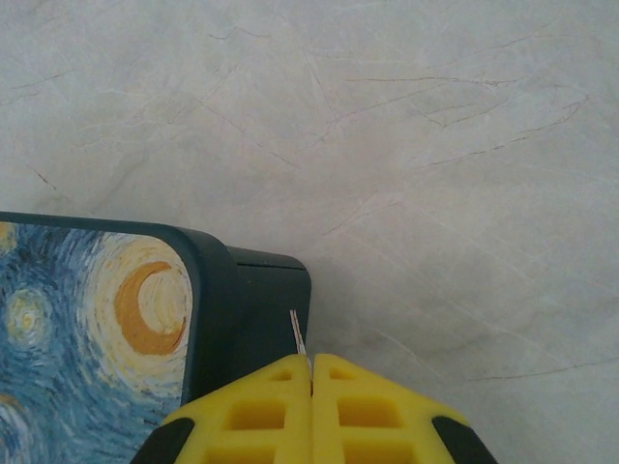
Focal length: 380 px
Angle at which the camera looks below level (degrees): 70°
